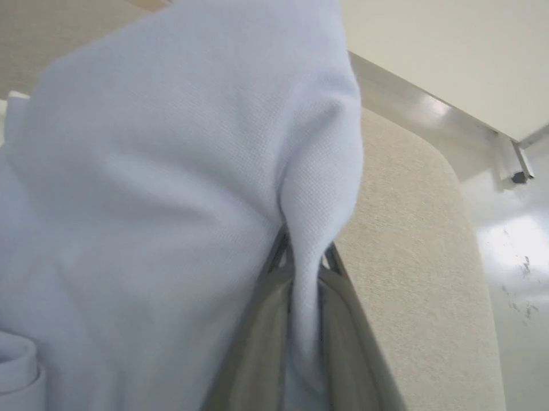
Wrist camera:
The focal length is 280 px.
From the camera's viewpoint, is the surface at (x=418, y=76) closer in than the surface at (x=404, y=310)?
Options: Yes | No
No
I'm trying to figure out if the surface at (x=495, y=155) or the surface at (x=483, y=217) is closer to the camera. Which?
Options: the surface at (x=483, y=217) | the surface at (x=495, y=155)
the surface at (x=483, y=217)
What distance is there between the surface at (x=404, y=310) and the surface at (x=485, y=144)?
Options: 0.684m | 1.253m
1.253m
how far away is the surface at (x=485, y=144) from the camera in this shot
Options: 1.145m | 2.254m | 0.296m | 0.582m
1.145m
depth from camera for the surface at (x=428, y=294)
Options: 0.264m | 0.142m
0.264m
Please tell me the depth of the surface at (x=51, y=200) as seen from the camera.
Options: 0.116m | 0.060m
0.116m
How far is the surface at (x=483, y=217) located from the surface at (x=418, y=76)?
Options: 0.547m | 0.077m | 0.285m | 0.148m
0.547m
